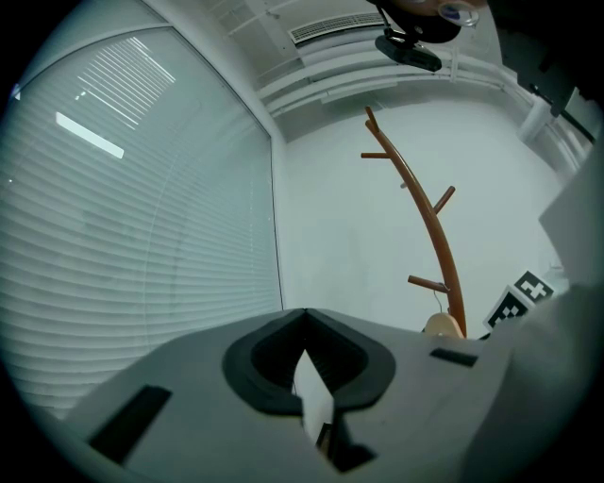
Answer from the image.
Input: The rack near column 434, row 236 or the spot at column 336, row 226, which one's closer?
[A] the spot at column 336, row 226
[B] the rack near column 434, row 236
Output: [B]
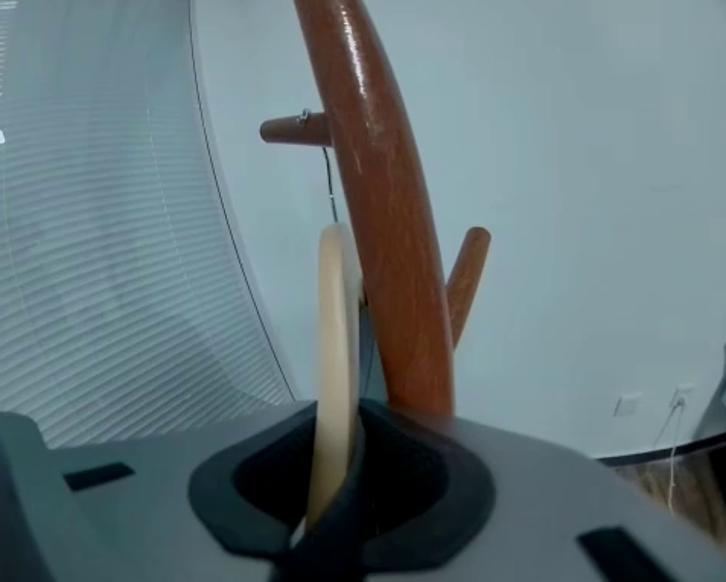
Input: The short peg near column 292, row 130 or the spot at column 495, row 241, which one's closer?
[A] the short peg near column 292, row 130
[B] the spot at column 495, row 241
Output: [A]
